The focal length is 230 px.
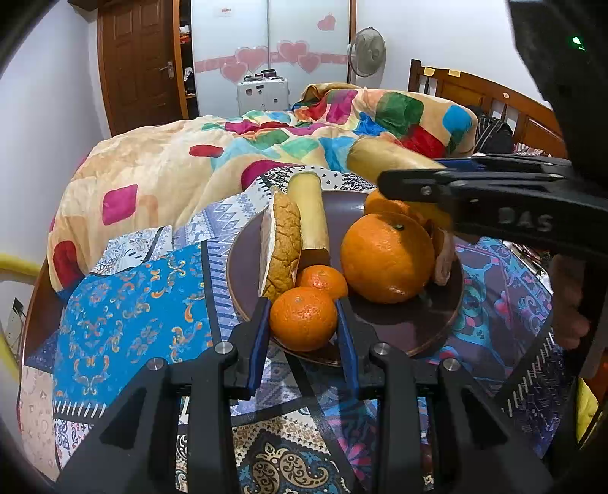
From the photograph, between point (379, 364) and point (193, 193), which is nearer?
point (379, 364)

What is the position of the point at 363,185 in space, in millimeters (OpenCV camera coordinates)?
(84, -87, 327)

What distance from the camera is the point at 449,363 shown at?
63 millimetres

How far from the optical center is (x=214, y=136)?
57.7cm

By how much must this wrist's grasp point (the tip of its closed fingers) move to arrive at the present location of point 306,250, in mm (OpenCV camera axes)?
(1, -31, 31)

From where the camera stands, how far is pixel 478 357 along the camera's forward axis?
0.400 ft

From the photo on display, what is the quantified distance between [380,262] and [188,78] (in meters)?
2.000

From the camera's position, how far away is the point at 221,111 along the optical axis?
61.47 inches

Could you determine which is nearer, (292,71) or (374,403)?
(374,403)

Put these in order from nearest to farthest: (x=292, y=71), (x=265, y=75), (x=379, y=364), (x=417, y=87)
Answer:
(x=379, y=364) < (x=417, y=87) < (x=265, y=75) < (x=292, y=71)

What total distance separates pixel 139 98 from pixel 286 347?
2612 millimetres

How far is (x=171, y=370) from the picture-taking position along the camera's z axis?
0.065 meters

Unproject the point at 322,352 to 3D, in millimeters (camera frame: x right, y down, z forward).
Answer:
(10, 60, 121)

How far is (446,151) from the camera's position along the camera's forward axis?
1.608 ft

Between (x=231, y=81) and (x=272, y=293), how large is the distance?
6.362 feet

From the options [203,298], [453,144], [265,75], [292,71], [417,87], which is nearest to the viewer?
[203,298]

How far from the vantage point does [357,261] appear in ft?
0.462

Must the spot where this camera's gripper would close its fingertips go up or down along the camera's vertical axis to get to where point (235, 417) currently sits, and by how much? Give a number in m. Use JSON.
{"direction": "down", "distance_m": 0.068}

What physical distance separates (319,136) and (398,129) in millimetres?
252

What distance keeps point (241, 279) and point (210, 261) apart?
5.6 cm

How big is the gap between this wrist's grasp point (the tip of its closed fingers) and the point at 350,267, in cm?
3.9

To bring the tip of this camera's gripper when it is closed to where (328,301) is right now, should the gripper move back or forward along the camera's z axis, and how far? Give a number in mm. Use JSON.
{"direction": "back", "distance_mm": 20}

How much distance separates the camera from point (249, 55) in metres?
1.347

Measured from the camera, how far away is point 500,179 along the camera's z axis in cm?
6.6

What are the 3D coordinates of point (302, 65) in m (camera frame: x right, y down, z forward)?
(-0.024, -1.506, 1.539)

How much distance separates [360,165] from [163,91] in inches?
97.77

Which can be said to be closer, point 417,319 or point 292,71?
point 417,319
